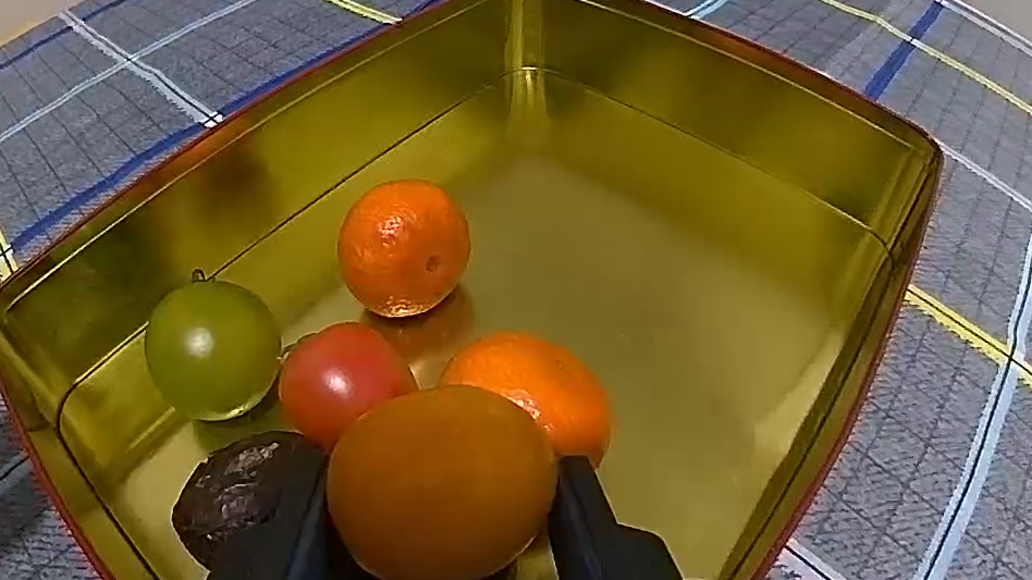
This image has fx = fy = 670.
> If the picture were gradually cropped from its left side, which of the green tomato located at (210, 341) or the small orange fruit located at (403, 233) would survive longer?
the small orange fruit
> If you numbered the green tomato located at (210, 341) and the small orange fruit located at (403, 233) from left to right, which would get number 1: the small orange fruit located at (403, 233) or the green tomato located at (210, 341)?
the green tomato
